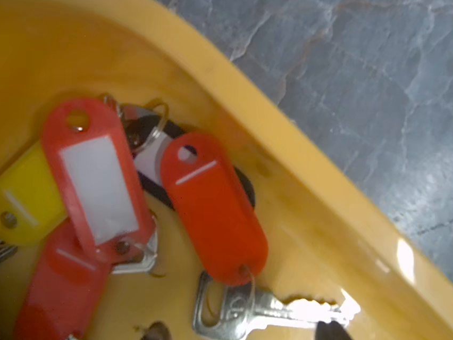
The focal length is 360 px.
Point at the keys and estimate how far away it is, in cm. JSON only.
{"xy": [95, 193], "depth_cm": 10.4}
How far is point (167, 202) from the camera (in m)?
0.116
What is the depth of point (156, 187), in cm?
11.5
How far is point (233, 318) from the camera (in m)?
0.119
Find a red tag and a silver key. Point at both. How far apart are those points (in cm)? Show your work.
Red tag: at (214, 210), depth ~ 11.2 cm
Silver key: at (256, 313), depth ~ 11.9 cm
Difference across the image ~ 3.6 cm
Depth difference = 11.9 - 11.2 = 0.7 cm
Distance = sqrt(difference across the image**2 + depth difference**2) = sqrt(3.6**2 + 0.7**2) = 3.7 cm
